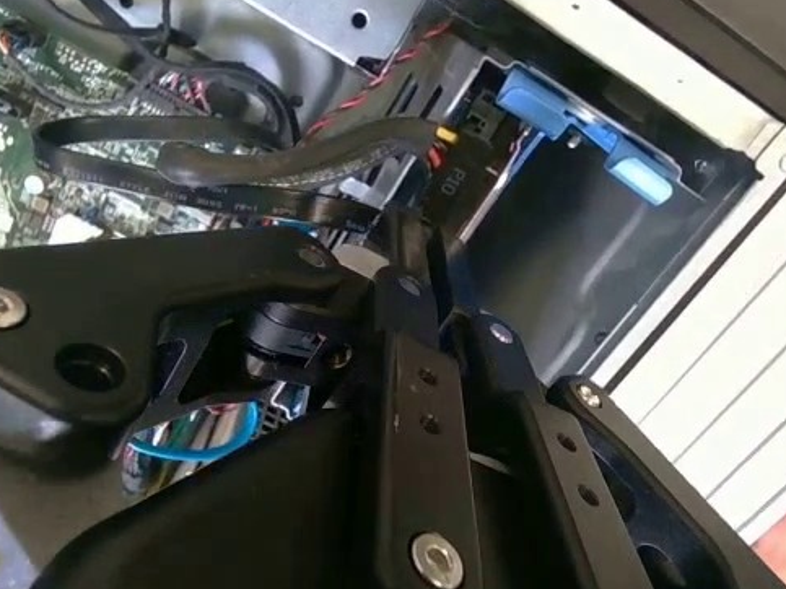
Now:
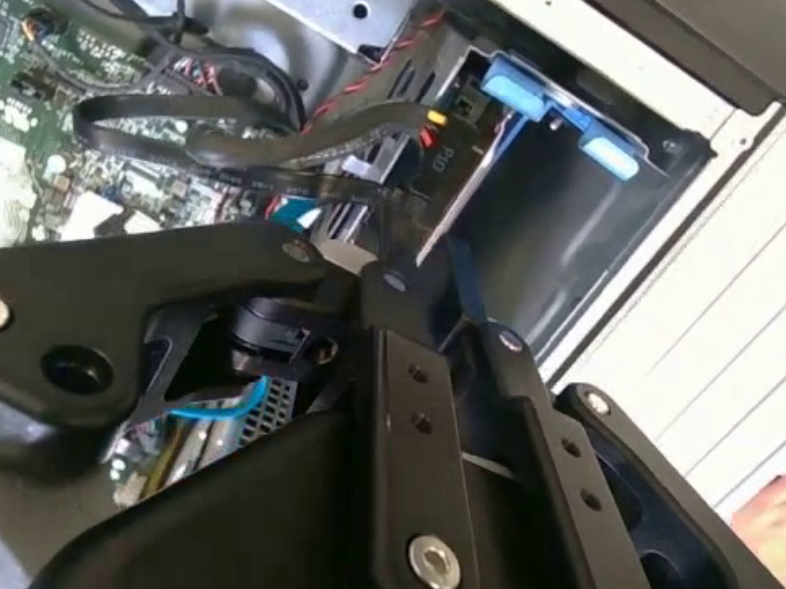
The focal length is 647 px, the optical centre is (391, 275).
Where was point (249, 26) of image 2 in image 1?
[239, 38]
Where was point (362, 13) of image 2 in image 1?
[360, 23]
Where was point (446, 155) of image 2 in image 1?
[457, 177]
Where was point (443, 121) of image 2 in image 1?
[453, 138]
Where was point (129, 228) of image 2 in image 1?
hidden
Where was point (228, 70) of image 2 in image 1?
[217, 85]
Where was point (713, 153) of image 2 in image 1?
[759, 175]
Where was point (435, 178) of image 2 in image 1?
[444, 201]
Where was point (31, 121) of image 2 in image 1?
[7, 139]
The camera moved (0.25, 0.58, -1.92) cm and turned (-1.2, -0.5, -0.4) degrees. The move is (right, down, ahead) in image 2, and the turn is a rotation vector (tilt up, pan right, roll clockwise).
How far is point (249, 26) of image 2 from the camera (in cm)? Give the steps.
Match in image 1: (239, 38)
Lens distortion: small
Corrected for the turn = (239, 38) rotated by (1.2, 0.5, 0.4) degrees = (245, 22)
Disparity in x = 245 − 249 = -4 px, too small to triangulate
Depth ≈ 29.8 cm
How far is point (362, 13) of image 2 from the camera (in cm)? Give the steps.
Match in image 1: (360, 23)
Lens distortion: small
Corrected for the turn = (360, 23) rotated by (1.2, 0.5, 0.4) degrees = (367, 7)
Disparity in y = 7 − 13 = -6 px, too small to triangulate
Depth ≈ 21.2 cm
